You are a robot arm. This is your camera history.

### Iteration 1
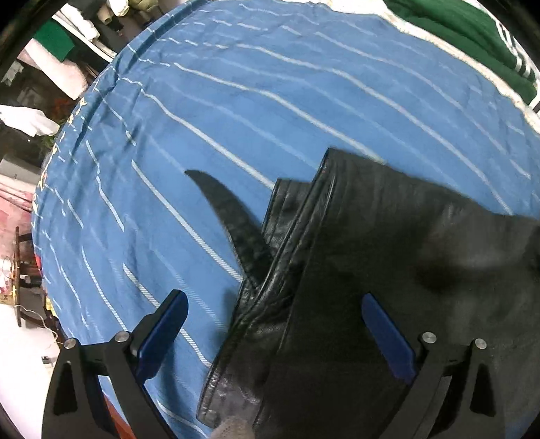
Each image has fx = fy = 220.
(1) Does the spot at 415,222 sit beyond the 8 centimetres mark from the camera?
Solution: Yes
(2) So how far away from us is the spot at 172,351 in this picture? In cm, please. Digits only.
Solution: 12.6
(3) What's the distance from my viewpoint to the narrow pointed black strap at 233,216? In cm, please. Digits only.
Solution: 14.1
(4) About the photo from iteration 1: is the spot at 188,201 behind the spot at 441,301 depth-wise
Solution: Yes
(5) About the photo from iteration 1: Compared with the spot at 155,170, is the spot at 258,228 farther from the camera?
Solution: No

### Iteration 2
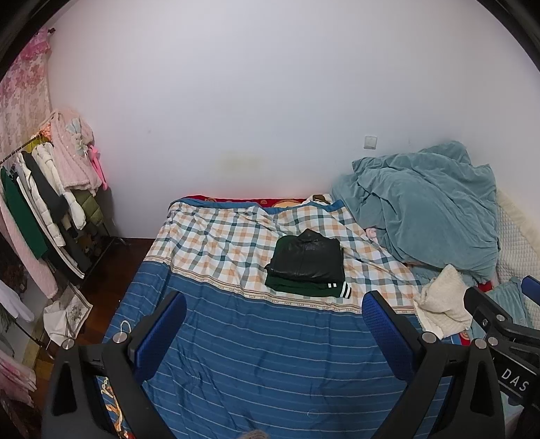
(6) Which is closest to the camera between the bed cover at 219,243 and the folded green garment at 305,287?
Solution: folded green garment
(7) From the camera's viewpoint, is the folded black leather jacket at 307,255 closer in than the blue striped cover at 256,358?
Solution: No
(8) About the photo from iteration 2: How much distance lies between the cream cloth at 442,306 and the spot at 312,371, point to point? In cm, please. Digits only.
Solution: 55.6
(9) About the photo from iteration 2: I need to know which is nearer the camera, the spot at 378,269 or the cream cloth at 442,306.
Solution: cream cloth at 442,306
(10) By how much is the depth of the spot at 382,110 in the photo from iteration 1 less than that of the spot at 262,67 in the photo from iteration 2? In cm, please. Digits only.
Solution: 74.9
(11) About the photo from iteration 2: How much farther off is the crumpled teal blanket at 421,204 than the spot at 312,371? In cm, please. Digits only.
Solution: 22.1
